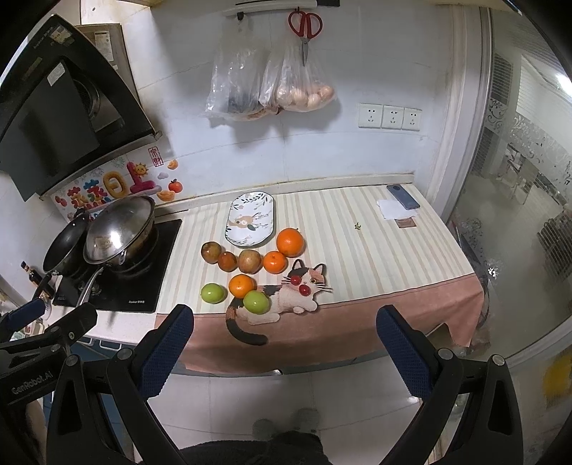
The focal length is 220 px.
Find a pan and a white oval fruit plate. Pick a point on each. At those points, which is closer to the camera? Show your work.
Pan: at (122, 228), depth ≈ 54.5 cm
White oval fruit plate: at (251, 214), depth ≈ 77.3 cm
Compare the depths: 54.5 < 77.3
Closer to the camera: pan
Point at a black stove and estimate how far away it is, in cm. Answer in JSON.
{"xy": [134, 288], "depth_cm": 59.7}
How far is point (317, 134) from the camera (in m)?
0.684
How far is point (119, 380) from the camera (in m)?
0.049
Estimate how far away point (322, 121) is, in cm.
64.8
